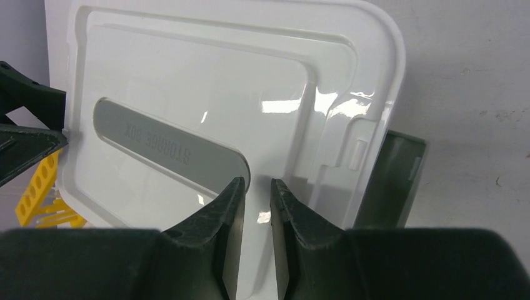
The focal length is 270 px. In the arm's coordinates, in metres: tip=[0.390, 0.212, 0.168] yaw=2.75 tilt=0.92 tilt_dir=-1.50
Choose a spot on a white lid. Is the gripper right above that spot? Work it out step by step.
White lid: at (269, 76)
Spot straight below the gripper: (267, 179)
Gap right in the picture ≈ 0.001 m
Gap up in the picture ≈ 0.059 m
Picture right, in the arm's axes = (cos(yaw), sin(yaw)) = (cos(2.75), sin(2.75)) = (-0.924, 0.382)
Picture up, in the arm's axes = (-sin(yaw), cos(yaw)) = (-0.382, -0.924)
Move = gap right · picture right + gap up · picture up = 0.001 · (-0.924, 0.382) + 0.059 · (-0.382, -0.924) = (-0.023, -0.054) m
Goal = tip + move = (0.390, 0.212) + (-0.023, -0.054) = (0.367, 0.158) m
Length of the move = √((-0.023)² + (-0.054)²) = 0.059 m
Lined up (within 0.02 m)? 0.059 ≥ 0.02, so no
